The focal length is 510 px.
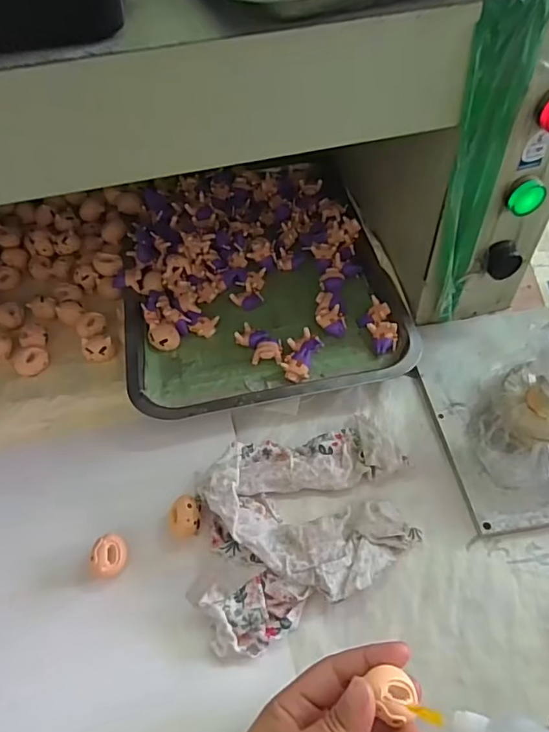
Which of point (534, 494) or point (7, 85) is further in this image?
point (7, 85)

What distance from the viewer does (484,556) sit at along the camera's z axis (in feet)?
1.233

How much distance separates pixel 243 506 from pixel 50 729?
0.595 ft

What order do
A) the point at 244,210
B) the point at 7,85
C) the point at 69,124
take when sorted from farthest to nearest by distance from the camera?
the point at 244,210 > the point at 69,124 > the point at 7,85

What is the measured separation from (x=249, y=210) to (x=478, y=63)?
1.099 ft

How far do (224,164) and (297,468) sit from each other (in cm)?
39.2

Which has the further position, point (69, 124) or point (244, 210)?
point (244, 210)

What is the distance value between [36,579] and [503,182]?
461mm

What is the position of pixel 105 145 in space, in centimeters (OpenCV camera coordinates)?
(-18.3, -24.0, 55.6)

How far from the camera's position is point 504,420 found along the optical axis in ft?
1.305

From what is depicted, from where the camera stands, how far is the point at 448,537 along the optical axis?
38.5 cm

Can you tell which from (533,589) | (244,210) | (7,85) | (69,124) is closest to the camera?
(533,589)

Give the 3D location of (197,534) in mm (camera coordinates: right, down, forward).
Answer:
(-59, 129, 390)

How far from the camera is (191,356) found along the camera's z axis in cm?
48.1

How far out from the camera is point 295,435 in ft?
1.442

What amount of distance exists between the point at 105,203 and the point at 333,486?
404 millimetres

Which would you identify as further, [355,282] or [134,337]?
[355,282]

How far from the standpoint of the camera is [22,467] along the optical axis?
432 millimetres

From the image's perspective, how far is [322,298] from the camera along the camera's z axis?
1.652ft

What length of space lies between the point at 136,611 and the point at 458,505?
0.834 feet

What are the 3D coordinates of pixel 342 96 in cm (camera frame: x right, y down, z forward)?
(7.9, -31.1, 59.2)

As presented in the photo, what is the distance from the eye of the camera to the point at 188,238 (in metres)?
0.520

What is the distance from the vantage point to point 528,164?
0.378m
